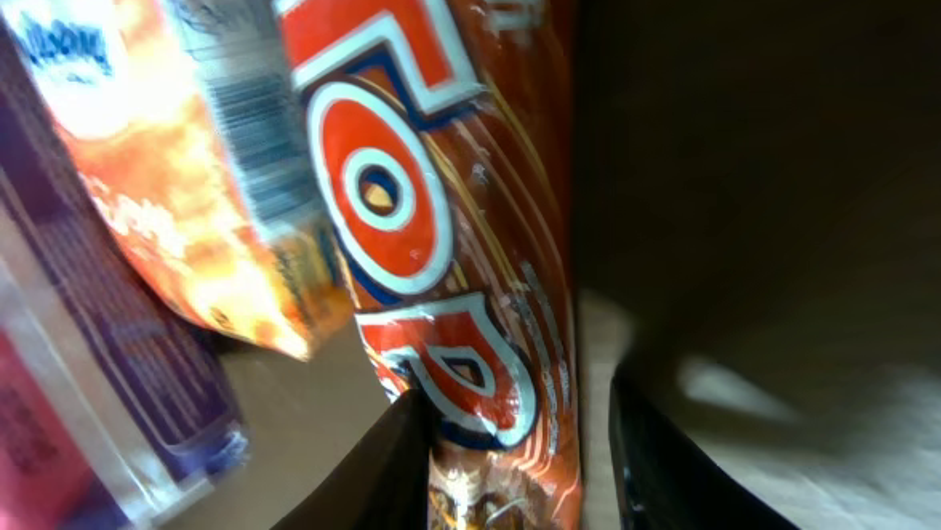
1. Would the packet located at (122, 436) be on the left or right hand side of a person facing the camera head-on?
right
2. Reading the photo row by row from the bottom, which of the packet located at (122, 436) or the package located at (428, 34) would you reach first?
the packet
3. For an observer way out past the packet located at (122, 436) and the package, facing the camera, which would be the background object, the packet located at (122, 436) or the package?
the package
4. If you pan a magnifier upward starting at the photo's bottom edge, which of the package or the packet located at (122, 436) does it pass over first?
the packet
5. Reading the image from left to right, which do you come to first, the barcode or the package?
the barcode
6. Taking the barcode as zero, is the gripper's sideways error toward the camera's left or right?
right
